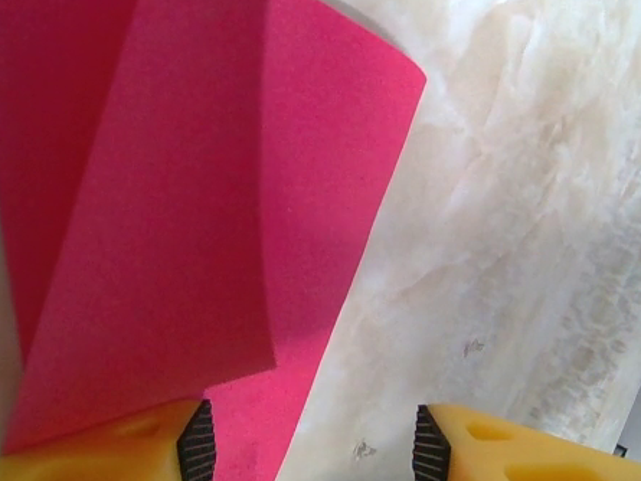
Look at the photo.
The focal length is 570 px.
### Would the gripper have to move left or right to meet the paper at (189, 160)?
Left

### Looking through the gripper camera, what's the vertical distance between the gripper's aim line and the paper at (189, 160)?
Up 47 mm

